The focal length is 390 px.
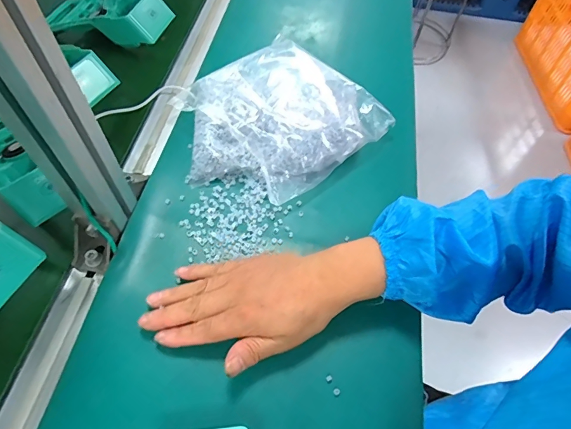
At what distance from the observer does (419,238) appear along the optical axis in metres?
0.312

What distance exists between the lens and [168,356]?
1.091 ft

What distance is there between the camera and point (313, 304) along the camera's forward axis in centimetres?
31.5

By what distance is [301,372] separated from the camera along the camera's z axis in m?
0.330

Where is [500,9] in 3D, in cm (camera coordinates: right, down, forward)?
(108.5, -103.1, 194.2)

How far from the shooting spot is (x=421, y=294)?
1.065 ft

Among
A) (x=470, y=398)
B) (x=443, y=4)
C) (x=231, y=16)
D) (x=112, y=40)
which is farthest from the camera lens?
(x=443, y=4)

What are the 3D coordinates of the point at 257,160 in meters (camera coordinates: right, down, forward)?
(-0.031, -0.061, 0.430)

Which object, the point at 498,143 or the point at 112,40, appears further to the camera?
the point at 498,143

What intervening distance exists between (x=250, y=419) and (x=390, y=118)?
1.174ft

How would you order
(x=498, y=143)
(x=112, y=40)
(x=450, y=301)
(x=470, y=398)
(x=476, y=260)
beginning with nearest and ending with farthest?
(x=476, y=260), (x=450, y=301), (x=470, y=398), (x=112, y=40), (x=498, y=143)

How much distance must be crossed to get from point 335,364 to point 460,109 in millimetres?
1538

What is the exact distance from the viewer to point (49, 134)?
270 mm

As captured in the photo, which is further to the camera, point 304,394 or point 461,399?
point 461,399

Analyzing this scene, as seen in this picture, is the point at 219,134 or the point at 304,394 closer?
the point at 304,394

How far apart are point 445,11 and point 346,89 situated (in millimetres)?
1908

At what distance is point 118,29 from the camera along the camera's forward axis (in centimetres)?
53.0

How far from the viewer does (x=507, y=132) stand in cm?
158.6

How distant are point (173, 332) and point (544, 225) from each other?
31.4 centimetres

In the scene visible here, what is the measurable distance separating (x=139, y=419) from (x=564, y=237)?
1.160 feet

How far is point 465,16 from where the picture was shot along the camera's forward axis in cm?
194.8

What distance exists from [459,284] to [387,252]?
64mm

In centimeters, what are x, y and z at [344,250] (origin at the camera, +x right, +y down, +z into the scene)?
(5.2, 3.2, 33.9)
